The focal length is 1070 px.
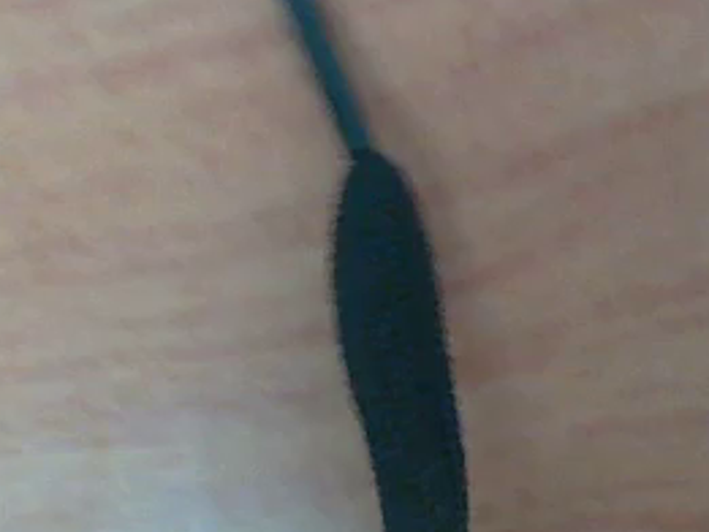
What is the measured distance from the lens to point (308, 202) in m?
0.099

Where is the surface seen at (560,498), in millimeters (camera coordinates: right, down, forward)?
(19, 21, 96)

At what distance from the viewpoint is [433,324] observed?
0.098 metres

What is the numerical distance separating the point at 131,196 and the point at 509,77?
0.037m

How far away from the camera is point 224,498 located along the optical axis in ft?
0.337

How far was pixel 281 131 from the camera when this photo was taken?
10.0cm

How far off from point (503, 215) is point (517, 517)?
1.10 inches

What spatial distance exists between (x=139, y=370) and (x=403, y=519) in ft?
0.096

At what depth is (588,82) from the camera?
3.69 inches

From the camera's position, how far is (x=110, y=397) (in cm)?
10.4

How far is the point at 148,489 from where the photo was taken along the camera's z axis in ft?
0.342

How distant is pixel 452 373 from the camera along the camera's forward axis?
0.098 m

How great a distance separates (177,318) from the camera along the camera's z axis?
0.337 feet

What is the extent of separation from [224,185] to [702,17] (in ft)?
0.148

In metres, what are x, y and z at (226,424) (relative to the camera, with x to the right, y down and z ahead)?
(-0.012, 0.015, 0.102)

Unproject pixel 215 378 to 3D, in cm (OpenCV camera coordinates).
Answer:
(-1.3, 1.1, 10.2)

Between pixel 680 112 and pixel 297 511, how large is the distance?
5.1cm
